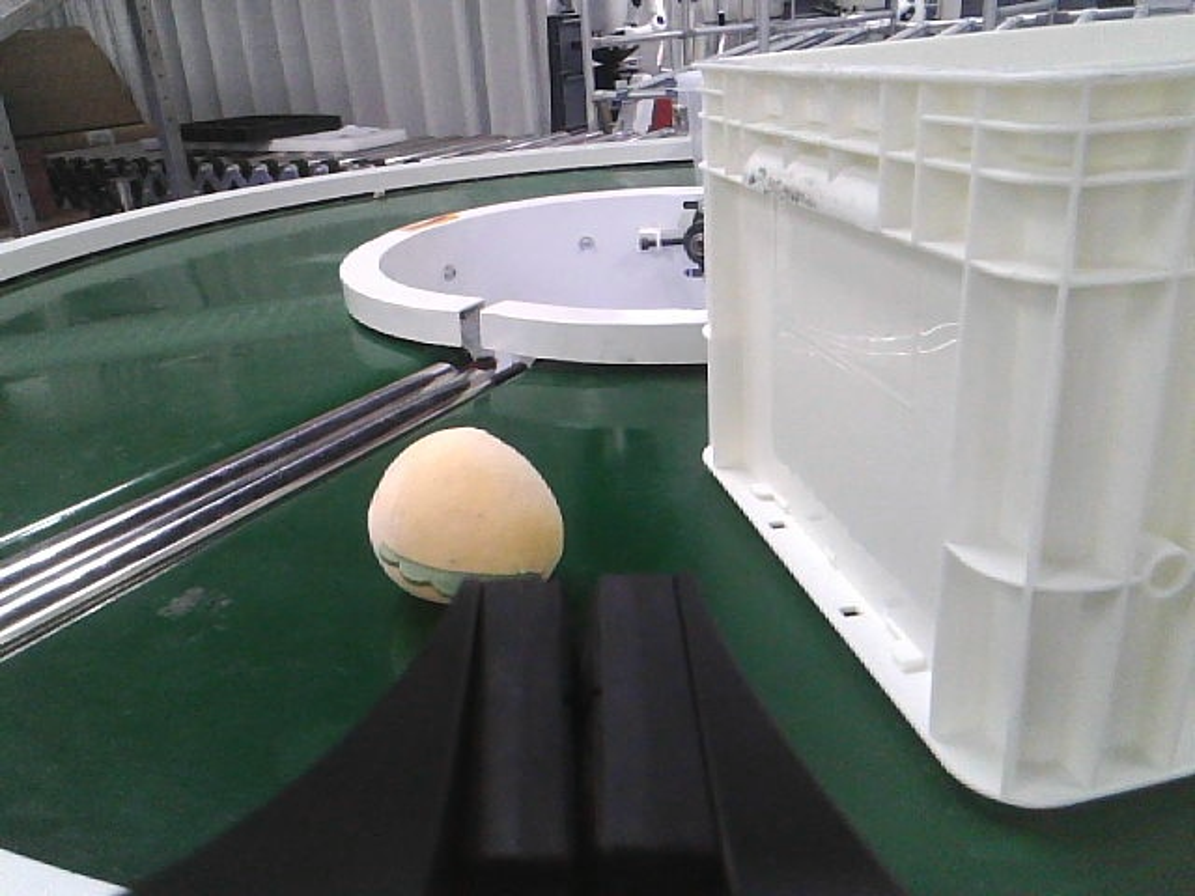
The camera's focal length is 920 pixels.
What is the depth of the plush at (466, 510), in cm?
40.6
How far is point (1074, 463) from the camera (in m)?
0.257
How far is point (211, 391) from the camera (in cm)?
73.6
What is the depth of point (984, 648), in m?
0.291
